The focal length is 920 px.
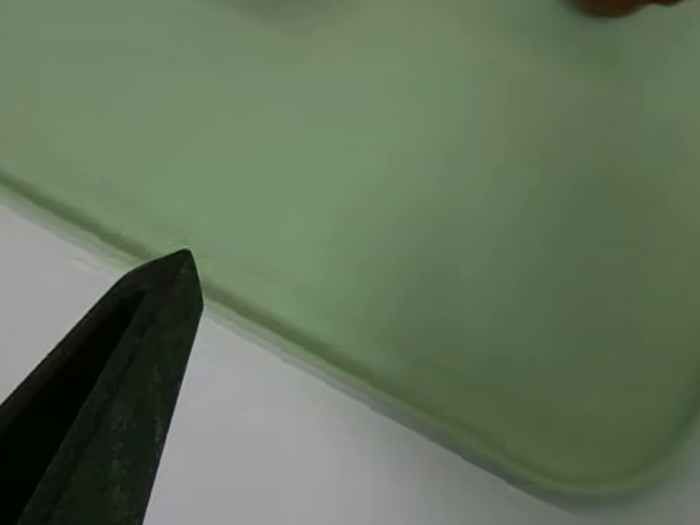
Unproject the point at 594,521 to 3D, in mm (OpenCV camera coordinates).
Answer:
(67, 71, 241)

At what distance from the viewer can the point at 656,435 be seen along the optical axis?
0.241 m

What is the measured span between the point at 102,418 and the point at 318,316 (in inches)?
7.81

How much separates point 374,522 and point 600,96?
0.146 meters

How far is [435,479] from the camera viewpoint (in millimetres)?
260

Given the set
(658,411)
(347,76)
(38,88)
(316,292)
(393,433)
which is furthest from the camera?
(38,88)

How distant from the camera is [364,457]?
270 mm

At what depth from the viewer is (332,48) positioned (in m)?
0.318

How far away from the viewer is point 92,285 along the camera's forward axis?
12.74 inches

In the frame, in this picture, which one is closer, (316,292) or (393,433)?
(393,433)

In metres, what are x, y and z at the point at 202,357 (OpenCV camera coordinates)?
(-0.046, 0.031, 0.300)

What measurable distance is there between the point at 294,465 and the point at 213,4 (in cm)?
16.9

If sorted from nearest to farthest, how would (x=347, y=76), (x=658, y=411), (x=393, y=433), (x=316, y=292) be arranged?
(x=658, y=411) < (x=393, y=433) < (x=316, y=292) < (x=347, y=76)

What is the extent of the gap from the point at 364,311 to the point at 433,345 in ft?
0.082

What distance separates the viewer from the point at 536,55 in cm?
29.0

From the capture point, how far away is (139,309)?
108mm

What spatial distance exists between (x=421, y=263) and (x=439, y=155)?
36 millimetres

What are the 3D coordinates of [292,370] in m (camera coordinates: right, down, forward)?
(-0.017, 0.034, 0.288)

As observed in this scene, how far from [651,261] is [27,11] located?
0.836ft

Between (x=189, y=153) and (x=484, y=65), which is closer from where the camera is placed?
(x=484, y=65)

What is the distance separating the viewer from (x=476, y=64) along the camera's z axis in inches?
11.69

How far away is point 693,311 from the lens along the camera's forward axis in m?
0.248

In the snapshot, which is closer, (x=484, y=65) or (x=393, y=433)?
(x=393, y=433)
